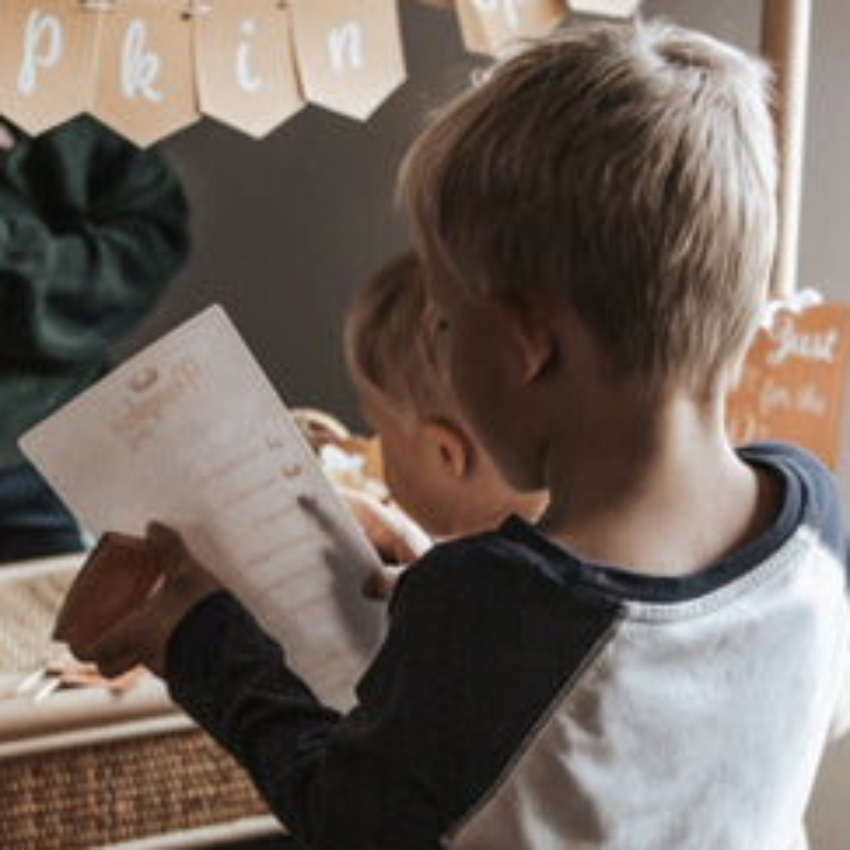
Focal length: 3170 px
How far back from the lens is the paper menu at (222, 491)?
About 1.9 m.
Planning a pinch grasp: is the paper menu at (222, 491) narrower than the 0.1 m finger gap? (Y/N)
N.
